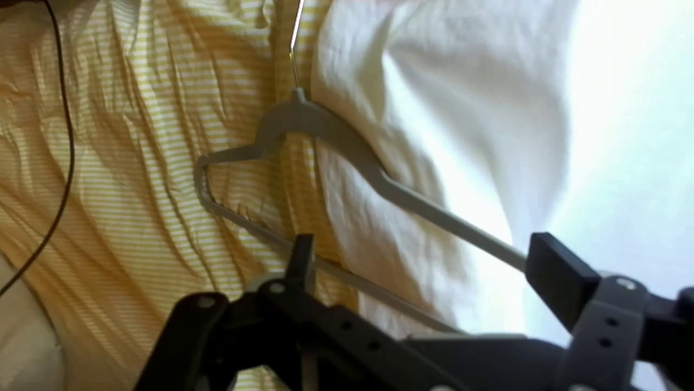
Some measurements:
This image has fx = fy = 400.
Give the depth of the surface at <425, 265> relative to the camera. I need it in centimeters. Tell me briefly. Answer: It's about 24.0 centimetres away.
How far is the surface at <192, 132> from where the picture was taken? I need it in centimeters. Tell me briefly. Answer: The surface at <192, 132> sits about 40.2 centimetres away.
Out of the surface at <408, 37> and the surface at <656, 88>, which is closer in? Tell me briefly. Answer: The surface at <408, 37> is nearer.
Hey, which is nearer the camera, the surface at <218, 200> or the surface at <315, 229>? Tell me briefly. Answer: The surface at <315, 229> is closest.
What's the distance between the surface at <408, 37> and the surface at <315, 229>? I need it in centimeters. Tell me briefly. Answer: ~17.1 centimetres
